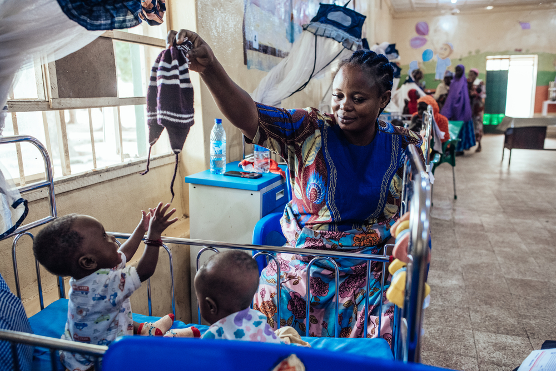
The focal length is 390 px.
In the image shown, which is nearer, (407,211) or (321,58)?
(407,211)

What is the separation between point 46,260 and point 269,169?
182 centimetres

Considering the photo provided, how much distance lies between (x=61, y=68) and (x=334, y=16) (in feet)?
9.02

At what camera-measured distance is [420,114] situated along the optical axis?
481 cm

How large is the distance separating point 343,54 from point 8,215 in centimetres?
348

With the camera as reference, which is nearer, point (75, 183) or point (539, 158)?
point (75, 183)

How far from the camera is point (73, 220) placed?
1.13m

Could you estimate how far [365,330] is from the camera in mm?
1454

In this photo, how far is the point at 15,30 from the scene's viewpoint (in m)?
1.17

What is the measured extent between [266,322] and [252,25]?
2.83 m

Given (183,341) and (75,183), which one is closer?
(183,341)

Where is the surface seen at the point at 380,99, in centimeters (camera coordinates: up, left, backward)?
(36, -43, -163)

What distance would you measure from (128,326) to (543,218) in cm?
478

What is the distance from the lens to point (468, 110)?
28.4 ft

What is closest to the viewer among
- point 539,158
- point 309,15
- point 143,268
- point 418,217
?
point 418,217

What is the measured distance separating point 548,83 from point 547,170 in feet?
21.0

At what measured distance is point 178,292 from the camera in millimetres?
2740

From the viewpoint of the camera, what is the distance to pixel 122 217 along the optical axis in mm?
2422

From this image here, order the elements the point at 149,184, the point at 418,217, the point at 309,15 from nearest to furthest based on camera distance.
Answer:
1. the point at 418,217
2. the point at 149,184
3. the point at 309,15

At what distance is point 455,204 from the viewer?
16.6ft

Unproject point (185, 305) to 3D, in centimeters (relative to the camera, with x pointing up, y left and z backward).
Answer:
(-86, 67, -280)

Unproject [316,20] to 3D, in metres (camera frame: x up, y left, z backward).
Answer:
(1.64, -0.38, -3.87)

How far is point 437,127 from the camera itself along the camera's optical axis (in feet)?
14.4
